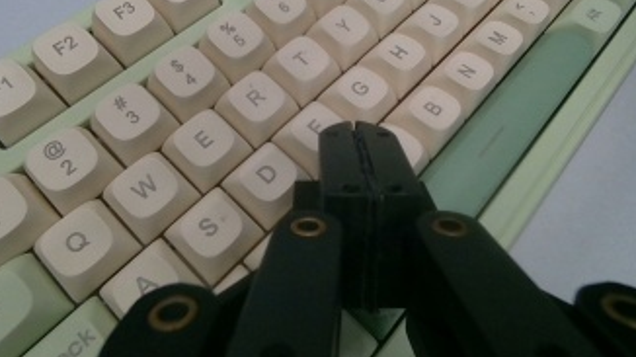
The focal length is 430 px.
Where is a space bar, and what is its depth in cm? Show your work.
Position in the image: (465, 176)
Edge pixels: (485, 102), (533, 139)
Size in pixels = sqrt((533 - 485)^2 + (139 - 102)^2) = 61 px
Real size ≈ 1.7 cm
Distance = focal length * real size / size in pixels = 430 * 1.7 / 61 = 12.0 cm
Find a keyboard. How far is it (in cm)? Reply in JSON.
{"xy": [449, 22], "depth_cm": 13.8}
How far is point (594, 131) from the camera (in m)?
0.15
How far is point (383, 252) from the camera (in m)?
0.07
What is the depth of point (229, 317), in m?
0.06
